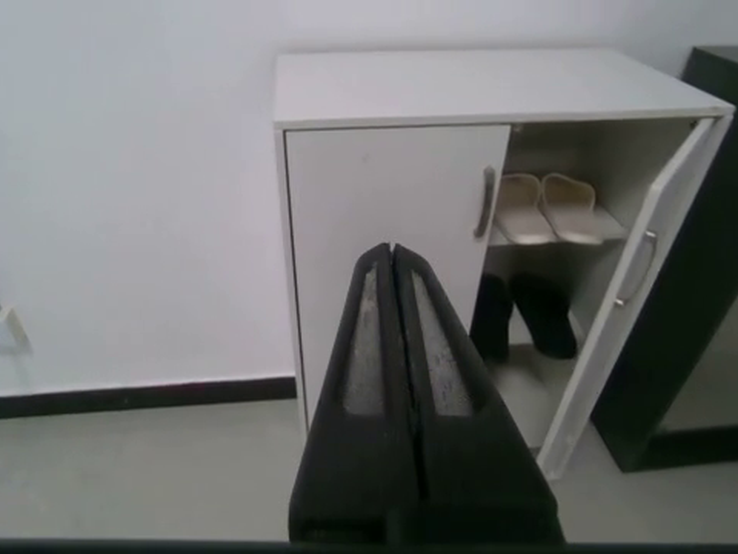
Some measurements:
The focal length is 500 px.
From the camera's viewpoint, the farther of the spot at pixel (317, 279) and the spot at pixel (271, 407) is the spot at pixel (271, 407).
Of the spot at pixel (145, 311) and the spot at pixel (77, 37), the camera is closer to the spot at pixel (77, 37).
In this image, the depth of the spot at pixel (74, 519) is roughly 98.9 centimeters.
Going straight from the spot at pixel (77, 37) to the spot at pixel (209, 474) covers 84.3 centimeters.
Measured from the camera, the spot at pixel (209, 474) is 106.5 centimeters away.
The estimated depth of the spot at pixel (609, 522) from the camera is 104.5 centimeters.
